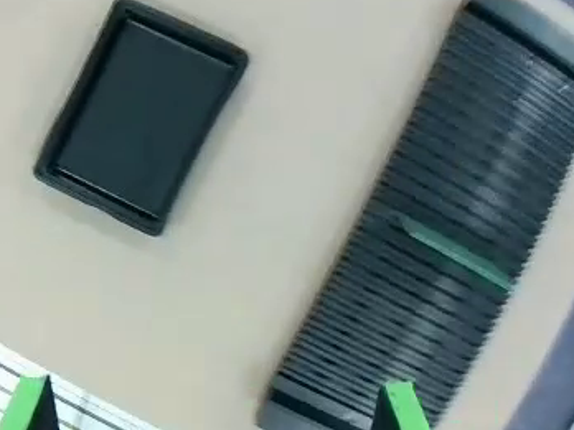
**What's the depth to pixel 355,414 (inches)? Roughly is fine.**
22 in

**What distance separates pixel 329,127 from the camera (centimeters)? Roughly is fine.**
57 cm

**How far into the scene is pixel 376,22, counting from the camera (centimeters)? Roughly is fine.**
57 cm

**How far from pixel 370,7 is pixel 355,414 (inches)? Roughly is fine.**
16 in

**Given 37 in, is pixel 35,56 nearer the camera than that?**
Yes

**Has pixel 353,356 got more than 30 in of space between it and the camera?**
No

